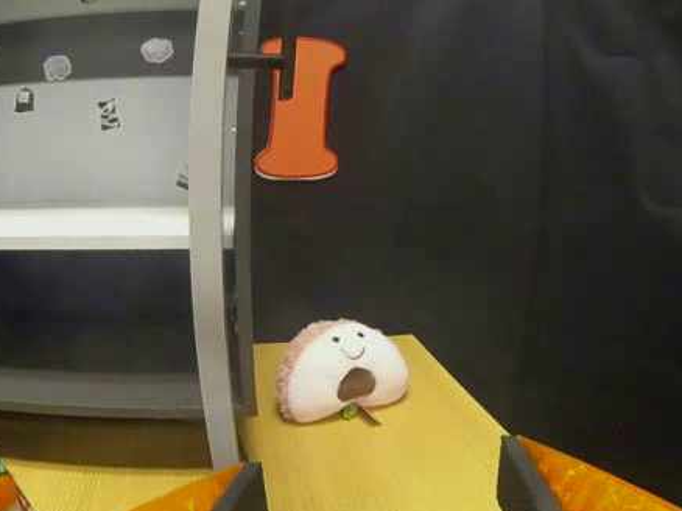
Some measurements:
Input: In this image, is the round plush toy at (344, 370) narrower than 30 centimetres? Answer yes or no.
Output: Yes
